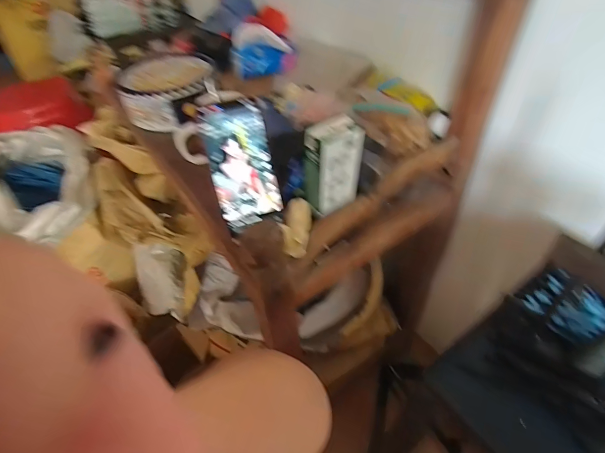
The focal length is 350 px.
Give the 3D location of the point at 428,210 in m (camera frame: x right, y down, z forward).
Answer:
(0.204, -0.025, 0.568)

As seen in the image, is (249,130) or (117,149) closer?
(249,130)

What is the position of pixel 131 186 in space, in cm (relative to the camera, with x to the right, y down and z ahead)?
(-45.3, -10.7, 93.3)

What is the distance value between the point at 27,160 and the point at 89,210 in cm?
34.7

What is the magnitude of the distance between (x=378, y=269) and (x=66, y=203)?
75.4 centimetres

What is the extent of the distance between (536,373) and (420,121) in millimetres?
344

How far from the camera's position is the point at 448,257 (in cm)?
74.2

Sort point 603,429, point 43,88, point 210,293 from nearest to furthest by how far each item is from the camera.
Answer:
point 603,429, point 210,293, point 43,88

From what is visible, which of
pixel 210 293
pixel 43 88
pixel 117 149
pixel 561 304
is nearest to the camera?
pixel 561 304

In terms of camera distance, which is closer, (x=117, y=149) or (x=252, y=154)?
(x=252, y=154)

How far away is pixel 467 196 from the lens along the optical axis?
0.605 metres

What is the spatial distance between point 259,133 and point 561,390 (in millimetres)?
425

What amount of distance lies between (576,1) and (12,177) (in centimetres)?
152.7

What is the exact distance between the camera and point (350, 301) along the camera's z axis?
0.698 m

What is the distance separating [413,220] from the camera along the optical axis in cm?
56.0

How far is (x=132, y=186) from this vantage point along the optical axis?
934 millimetres

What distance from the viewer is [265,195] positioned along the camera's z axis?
0.439m

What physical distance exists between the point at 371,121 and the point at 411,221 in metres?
0.167

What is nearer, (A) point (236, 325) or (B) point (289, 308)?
(B) point (289, 308)

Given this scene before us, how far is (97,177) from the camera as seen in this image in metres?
0.915

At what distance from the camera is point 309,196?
0.464 m

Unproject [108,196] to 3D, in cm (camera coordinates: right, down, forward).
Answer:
(-50.7, -7.8, 92.0)

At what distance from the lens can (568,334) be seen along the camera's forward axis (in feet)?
1.230
